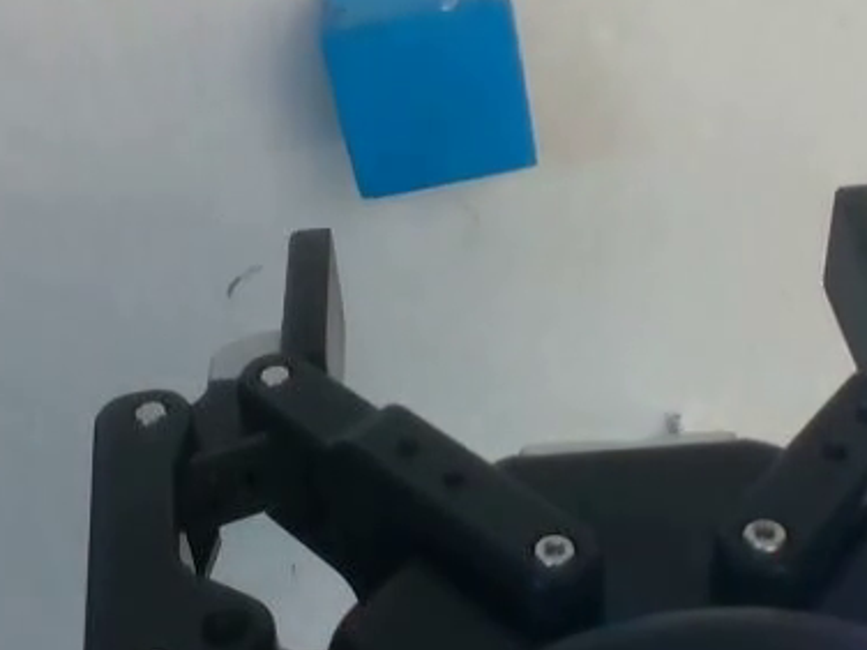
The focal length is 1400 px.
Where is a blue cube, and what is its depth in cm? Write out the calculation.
Pixel: (427, 65)
Edge pixels: (331, 88), (518, 49)
Span in the image = √((518 - 331)² + (88 - 49)²) = 191 px
Real span ≈ 4.9 cm
Distance from the camera = focal length · real span / span in the image = 1400 · 4.9 / 191 = 35.9 cm
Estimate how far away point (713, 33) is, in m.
0.41
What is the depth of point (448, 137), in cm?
37.3
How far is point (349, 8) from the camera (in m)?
0.37
